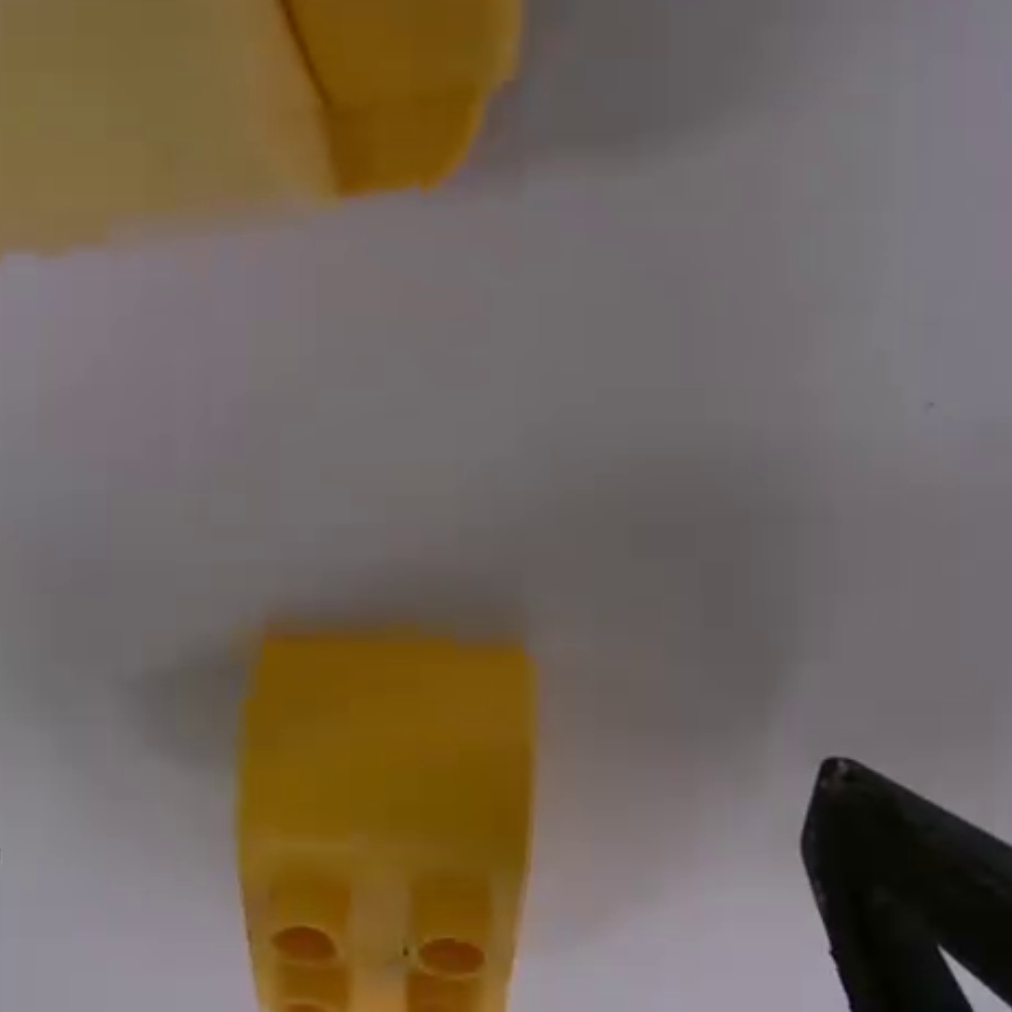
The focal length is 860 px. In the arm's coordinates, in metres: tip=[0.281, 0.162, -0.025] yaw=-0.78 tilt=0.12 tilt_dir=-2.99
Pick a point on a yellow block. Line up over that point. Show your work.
Yellow block: pixel (386, 762)
Going straight down, the gripper lands at: (394, 812)
Gap right in the picture ≈ 0.000 m
Gap up in the picture ≈ 0.014 m
Picture right, in the arm's axes = (cos(yaw), sin(yaw)) = (cos(-0.78), sin(-0.78)) = (0.711, -0.703)
Picture up, in the arm's axes = (-sin(yaw), cos(yaw)) = (0.703, 0.711)
Move = gap right × picture right + gap up × picture up = 0.000 × (0.711, -0.703) + 0.014 × (0.703, 0.711) = (0.010, 0.010) m
New position = tip + move = (0.281, 0.162) + (0.010, 0.010) = (0.291, 0.172) m
Length of the move = √(0.010² + 0.010²) = 0.014 m
Lined up before the move (within 0.02 m)? 0.014 < 0.02, so yes
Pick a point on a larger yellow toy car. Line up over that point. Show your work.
Larger yellow toy car: pixel (40, 109)
Going straight down, the gripper lands at: (394, 812)
Gap right in the picture ≈ -0.016 m
Gap up in the picture ≈ 0.074 m
Picture right, in the arm's axes = (cos(yaw), sin(yaw)) = (cos(-0.78), sin(-0.78)) = (0.711, -0.703)
Picture up, in the arm's axes = (-sin(yaw), cos(yaw)) = (0.703, 0.711)
Move = gap right × picture right + gap up × picture up = -0.016 × (0.711, -0.703) + 0.074 × (0.703, 0.711) = (0.041, 0.064) m
New position = tip + move = (0.281, 0.162) + (0.041, 0.064) = (0.322, 0.226) m
Length of the move = √(0.041² + 0.064²) = 0.076 m
Lined up before the move (within 0.02 m)? 0.076 ≥ 0.02, so no
